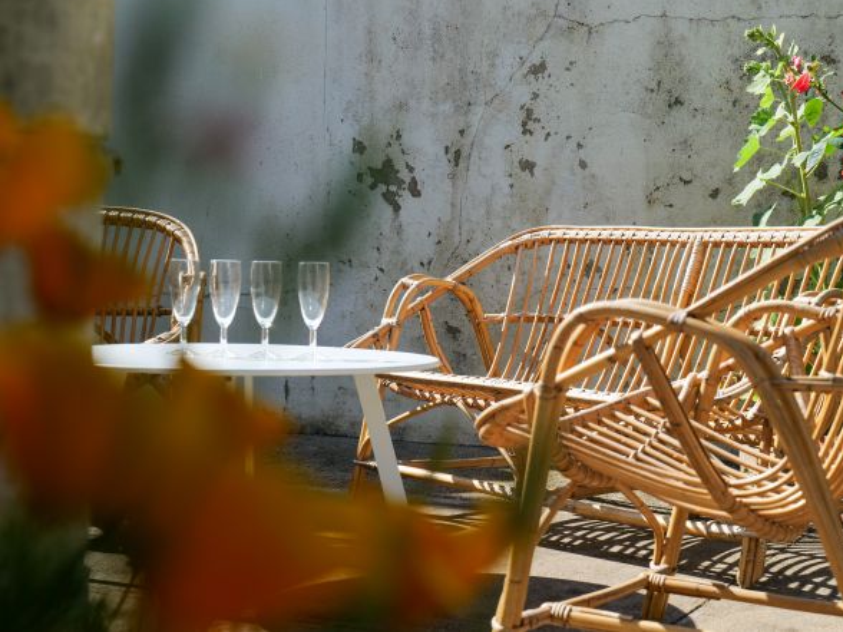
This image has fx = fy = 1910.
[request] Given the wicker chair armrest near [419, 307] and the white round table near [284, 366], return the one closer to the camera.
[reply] white round table
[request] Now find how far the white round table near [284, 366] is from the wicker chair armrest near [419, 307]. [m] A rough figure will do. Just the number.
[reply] 1.13
